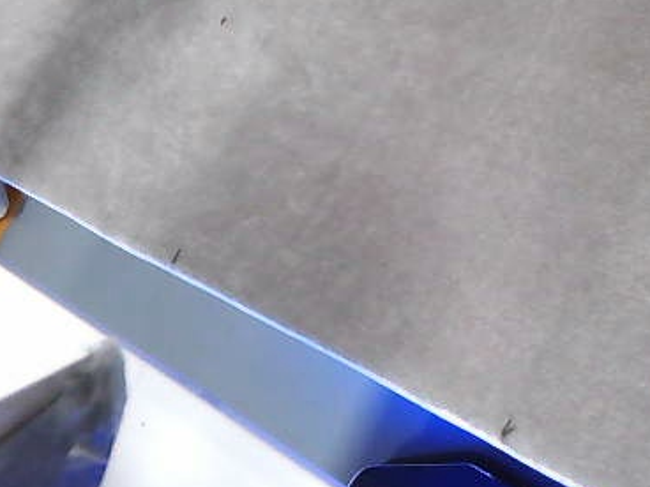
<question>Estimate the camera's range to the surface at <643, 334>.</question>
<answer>Approximately 32.0 cm.</answer>
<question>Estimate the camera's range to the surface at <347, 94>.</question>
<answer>Approximately 44.2 cm.</answer>
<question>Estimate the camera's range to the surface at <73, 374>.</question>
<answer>Approximately 12.0 cm.</answer>
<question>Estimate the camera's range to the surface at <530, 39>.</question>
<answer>Approximately 39.2 cm.</answer>
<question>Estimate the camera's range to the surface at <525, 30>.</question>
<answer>Approximately 39.6 cm.</answer>
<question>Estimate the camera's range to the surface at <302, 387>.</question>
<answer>Approximately 124.5 cm.</answer>
